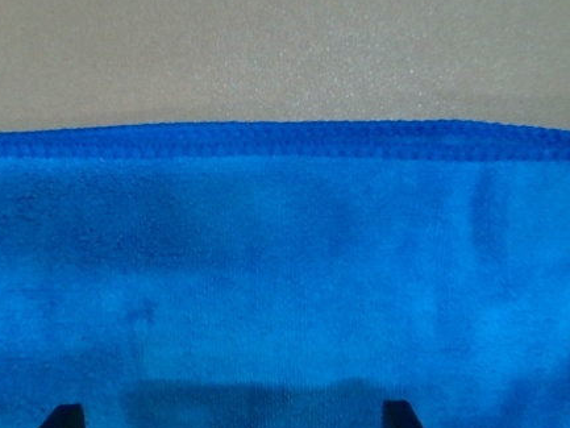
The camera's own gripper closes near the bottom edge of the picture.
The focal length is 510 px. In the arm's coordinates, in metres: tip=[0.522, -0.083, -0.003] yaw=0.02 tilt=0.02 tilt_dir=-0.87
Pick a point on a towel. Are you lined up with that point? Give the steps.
Towel: at (225, 285)
Going straight down, the gripper lands at: (234, 412)
Error right in the image ≈ -0.002 m
Error up in the image ≈ 0.042 m
Image right, in the arm's axes = (cos(yaw), sin(yaw)) = (cos(0.02), sin(0.02)) = (1.000, 0.020)
Image up, in the arm's axes = (-sin(yaw), cos(yaw)) = (-0.020, 1.000)
Move = error right × image right + error up × image up = -0.002 × (1.000, 0.020) + 0.042 × (-0.020, 1.000) = (-0.003, 0.042) m
Goal = tip + move = (0.522, -0.083) + (-0.003, 0.042) = (0.519, -0.041) m
Distance to move = √((-0.003)² + 0.042²) = 0.042 m
Lined up (within 0.02 m)? 0.042 ≥ 0.02, so no
